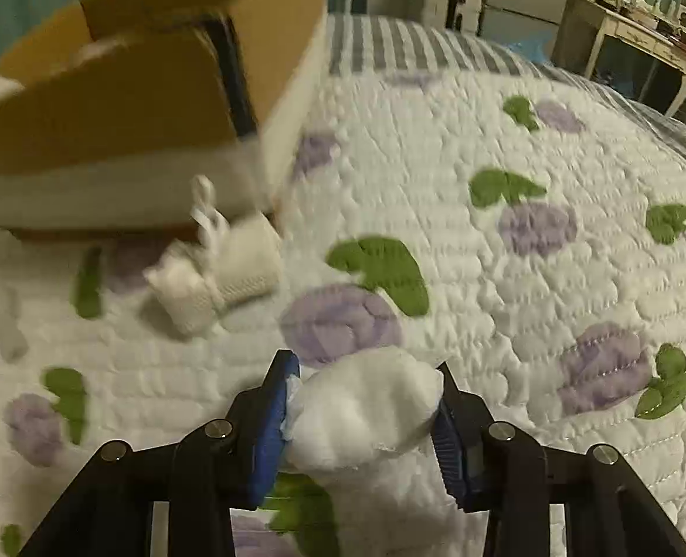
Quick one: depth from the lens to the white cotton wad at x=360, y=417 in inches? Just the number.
3.8
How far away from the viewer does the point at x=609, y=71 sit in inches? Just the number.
55.0
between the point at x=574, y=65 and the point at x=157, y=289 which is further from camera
point at x=574, y=65
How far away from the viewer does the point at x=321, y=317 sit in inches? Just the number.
5.9
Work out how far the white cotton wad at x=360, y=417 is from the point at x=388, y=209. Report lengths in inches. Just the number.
4.3
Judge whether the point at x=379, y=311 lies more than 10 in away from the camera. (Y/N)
N
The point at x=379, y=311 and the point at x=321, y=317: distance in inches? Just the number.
1.0
